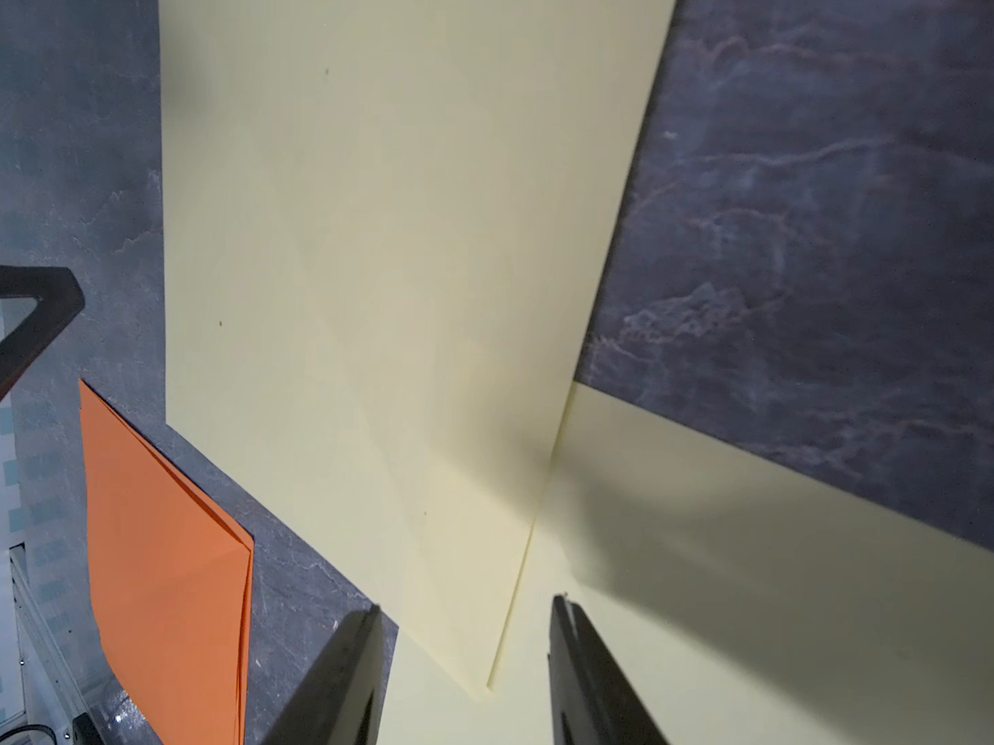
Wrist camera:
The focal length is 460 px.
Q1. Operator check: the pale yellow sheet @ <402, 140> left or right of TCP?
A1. left

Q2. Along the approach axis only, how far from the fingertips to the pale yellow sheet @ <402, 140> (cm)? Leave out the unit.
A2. 7.0

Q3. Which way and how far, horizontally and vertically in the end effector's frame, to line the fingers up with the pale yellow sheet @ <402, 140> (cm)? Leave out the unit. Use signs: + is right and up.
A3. (-1.6, 8.9)

